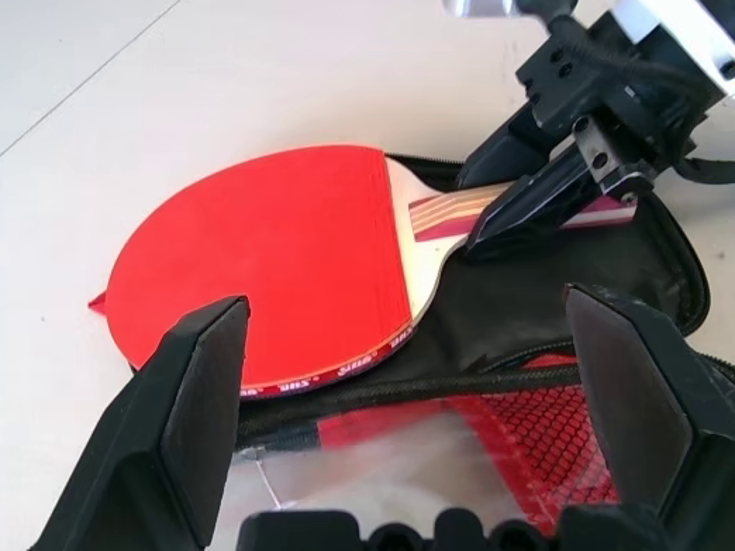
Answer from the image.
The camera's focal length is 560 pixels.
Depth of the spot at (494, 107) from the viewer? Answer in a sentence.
Its depth is about 0.361 m.
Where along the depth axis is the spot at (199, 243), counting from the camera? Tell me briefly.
Roughly 0.290 m from the viewpoint.
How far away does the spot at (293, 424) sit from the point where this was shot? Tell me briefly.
Roughly 0.223 m from the viewpoint.
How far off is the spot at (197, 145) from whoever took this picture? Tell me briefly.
0.376 m, roughly.
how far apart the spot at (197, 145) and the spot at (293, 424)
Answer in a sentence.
I'd say 0.228 m.
